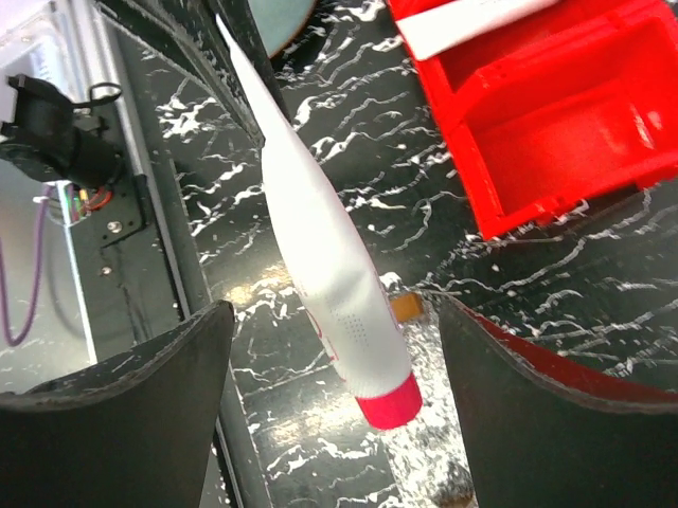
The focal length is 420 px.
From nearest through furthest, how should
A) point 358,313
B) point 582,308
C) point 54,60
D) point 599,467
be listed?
1. point 599,467
2. point 358,313
3. point 582,308
4. point 54,60

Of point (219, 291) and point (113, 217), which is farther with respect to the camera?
point (113, 217)

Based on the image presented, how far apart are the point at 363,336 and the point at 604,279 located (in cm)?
30.2

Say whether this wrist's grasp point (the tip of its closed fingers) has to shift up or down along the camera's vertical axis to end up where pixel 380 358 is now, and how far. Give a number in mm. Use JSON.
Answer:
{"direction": "down", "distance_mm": 19}

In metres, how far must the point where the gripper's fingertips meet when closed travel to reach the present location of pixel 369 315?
0.01

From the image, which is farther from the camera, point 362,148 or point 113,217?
point 113,217

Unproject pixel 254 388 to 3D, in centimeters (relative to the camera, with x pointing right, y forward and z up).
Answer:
(-9.2, 43.2, -13.6)

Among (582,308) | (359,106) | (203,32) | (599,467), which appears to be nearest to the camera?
(599,467)

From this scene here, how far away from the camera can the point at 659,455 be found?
5.2 cm

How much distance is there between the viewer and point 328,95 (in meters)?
0.46

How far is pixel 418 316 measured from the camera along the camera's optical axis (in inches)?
12.83

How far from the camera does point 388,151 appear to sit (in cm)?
43.4

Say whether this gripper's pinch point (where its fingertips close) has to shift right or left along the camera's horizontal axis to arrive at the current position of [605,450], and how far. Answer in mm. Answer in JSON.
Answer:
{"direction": "right", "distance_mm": 38}

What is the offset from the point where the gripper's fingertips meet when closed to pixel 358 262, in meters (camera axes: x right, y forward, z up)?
(0.007, 0.001, 0.018)

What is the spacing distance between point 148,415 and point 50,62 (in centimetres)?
71.2

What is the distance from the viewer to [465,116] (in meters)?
0.37

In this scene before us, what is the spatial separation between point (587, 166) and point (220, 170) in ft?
1.26

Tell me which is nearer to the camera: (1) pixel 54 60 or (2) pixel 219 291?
(2) pixel 219 291

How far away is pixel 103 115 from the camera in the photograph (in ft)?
1.77

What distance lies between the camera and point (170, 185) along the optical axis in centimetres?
50.4

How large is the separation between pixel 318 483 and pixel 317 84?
422mm

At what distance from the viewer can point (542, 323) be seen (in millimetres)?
368

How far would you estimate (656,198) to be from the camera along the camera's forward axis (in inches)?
14.15

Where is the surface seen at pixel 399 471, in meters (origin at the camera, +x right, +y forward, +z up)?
(0.047, 0.345, -0.178)

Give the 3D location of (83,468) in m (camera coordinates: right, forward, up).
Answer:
(-0.040, 0.063, -0.032)

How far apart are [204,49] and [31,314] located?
56.1 cm

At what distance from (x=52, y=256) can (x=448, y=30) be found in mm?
541
